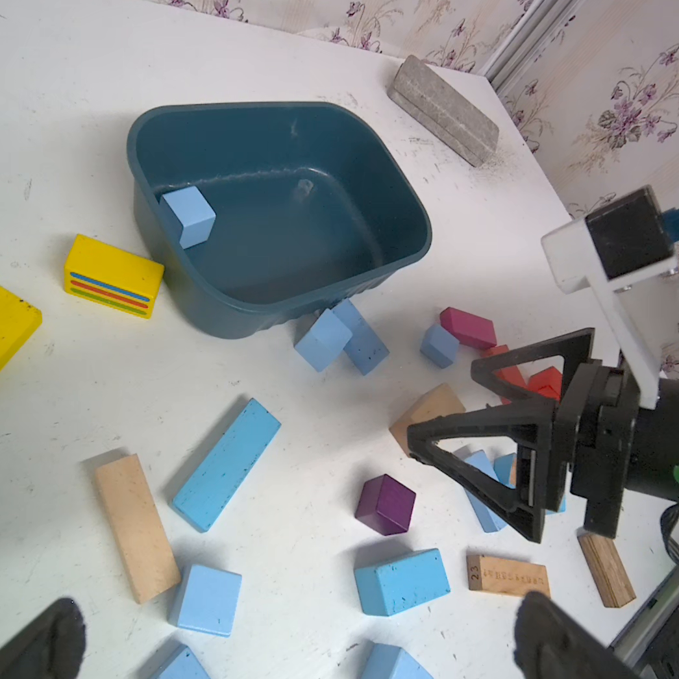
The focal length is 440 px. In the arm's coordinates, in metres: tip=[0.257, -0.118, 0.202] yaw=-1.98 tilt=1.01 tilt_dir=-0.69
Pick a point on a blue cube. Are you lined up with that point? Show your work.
Blue cube: at (203, 609)
Going straight down, the gripper lands at: (175, 616)
Gap right in the image: about 0.014 m
Gap up in the image: about 0.003 m
Image right, in the arm's axes = (cos(yaw), sin(yaw)) = (cos(-1.98), sin(-1.98)) = (-0.398, -0.917)
Image up, in the arm's axes = (-sin(yaw), cos(yaw)) = (0.917, -0.398)
Move = gap right * image right + gap up * image up = 0.014 * (-0.398, -0.917) + 0.003 * (0.917, -0.398) = (-0.003, -0.014) m
Goal = tip + move = (0.257, -0.118) + (-0.003, -0.014) = (0.254, -0.132) m
Distance to move = sqrt((-0.003)^2 + (-0.014)^2) = 0.014 m
Lined up (within 0.02 m)? 0.014 < 0.02, so yes
